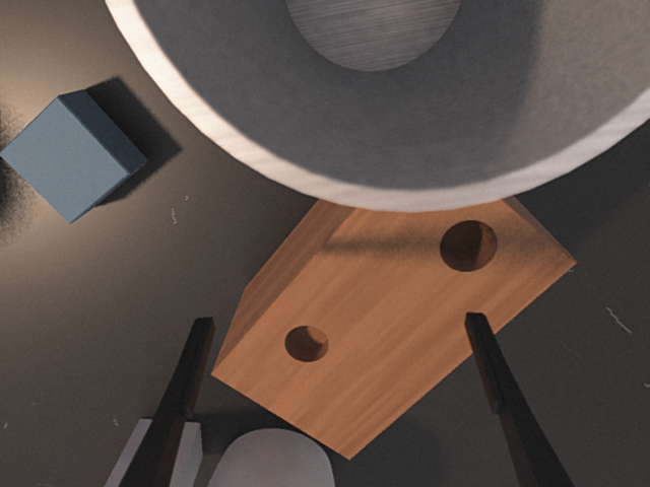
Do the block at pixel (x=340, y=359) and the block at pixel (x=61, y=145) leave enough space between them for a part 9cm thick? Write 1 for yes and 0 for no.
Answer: 0
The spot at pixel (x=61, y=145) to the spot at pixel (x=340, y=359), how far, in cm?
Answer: 12cm
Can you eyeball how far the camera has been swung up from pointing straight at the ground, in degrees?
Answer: 24°
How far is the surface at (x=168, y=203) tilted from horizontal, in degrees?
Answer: 0°
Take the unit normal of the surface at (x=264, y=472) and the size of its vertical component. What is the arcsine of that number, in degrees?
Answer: 5°
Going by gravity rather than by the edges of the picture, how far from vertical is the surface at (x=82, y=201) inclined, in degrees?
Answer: 90°
